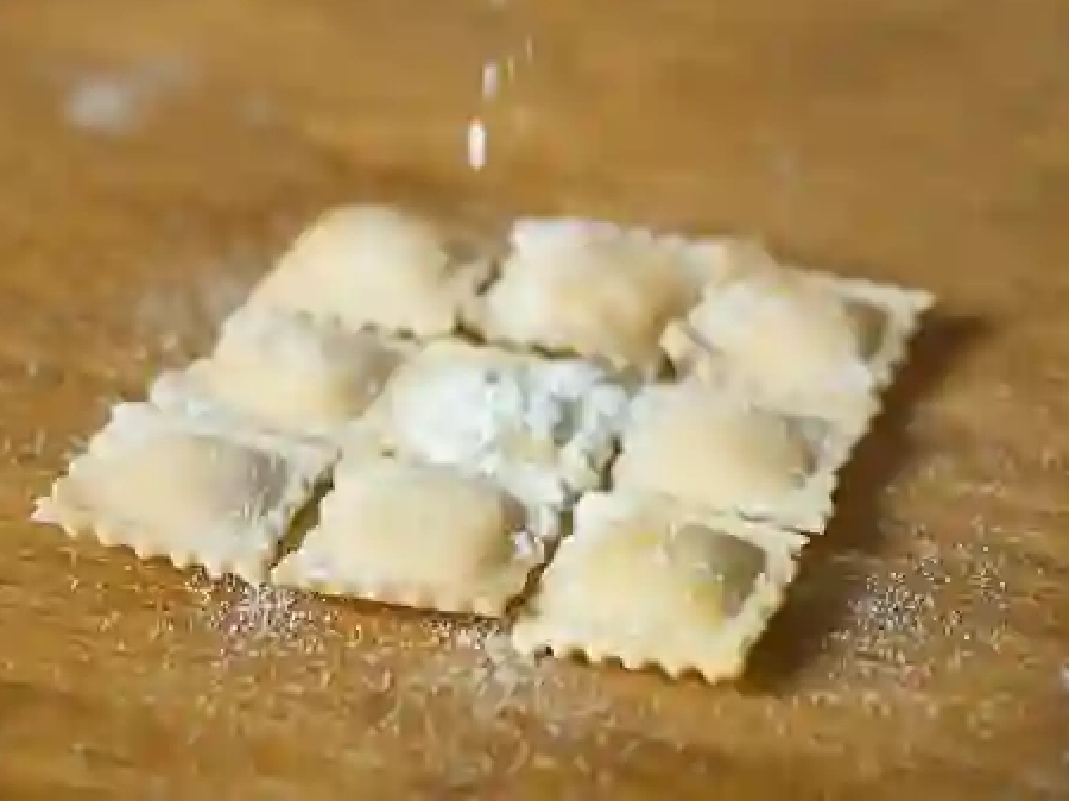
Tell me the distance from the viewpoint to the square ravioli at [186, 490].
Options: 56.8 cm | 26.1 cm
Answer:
56.8 cm
